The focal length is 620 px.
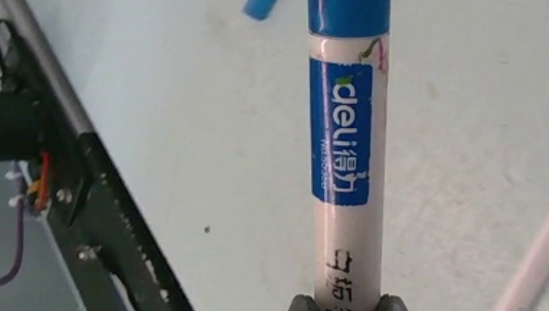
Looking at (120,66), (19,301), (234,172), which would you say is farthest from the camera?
(19,301)

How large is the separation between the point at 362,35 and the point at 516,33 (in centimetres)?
16.4

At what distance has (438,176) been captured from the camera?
0.278 meters

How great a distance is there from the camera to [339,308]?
5.02 inches

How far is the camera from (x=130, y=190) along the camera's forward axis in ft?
1.660

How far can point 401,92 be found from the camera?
0.294m

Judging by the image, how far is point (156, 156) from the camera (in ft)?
1.548

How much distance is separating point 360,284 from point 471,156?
6.14 inches

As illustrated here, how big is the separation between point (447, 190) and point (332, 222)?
166 mm

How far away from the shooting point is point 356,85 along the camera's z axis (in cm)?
11.1

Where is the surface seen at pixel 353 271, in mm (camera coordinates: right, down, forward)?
(16, 24, 125)

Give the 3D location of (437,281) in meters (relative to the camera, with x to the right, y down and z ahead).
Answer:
(0.076, 0.059, 0.279)

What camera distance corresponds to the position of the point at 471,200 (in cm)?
26.4

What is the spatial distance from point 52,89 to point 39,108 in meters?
0.024

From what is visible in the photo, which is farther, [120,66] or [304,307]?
[120,66]

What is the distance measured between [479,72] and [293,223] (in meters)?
0.143

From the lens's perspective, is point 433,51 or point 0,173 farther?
point 0,173

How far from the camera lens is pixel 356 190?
0.391 feet

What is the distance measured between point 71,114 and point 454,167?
0.390 metres

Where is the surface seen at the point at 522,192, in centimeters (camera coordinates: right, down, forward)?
(10.2, 1.5, 24.6)

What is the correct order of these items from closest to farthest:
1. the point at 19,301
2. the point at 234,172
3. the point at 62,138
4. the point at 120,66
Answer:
the point at 234,172, the point at 120,66, the point at 62,138, the point at 19,301

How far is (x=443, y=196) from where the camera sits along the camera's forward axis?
276 mm

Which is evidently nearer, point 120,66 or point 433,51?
point 433,51
